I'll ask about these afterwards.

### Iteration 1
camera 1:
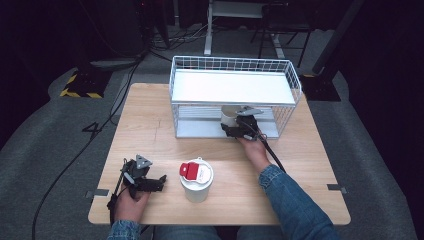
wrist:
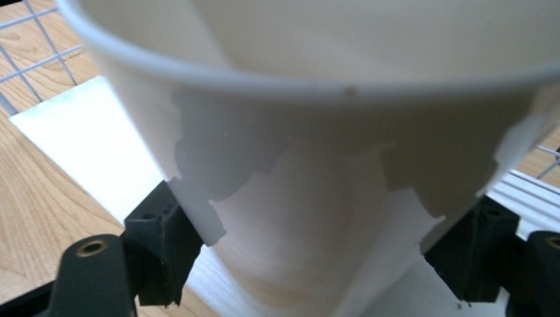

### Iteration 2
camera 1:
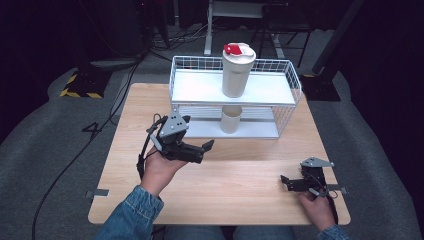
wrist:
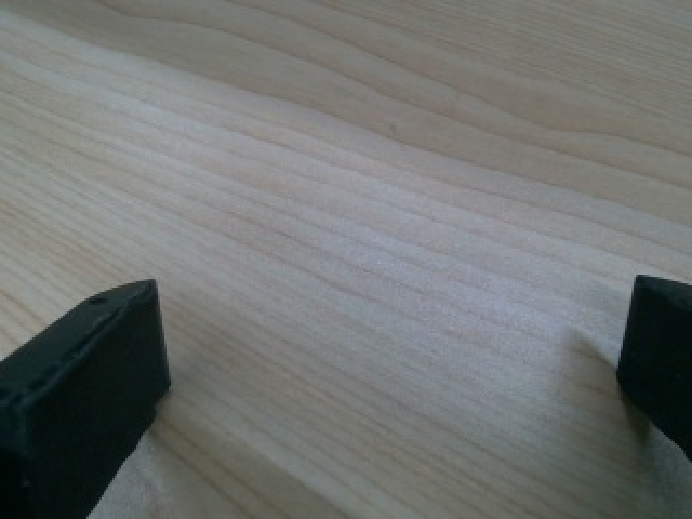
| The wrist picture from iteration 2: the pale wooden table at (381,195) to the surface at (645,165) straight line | 6.9 cm |
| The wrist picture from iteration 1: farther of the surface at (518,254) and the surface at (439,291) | The surface at (439,291) |
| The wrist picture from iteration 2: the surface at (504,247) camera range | 10.9 cm |
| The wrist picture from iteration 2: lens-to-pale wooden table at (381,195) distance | 11.6 cm |
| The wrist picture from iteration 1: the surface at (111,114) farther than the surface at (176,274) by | 11.7 cm |
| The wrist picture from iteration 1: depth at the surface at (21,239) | 14.5 cm |
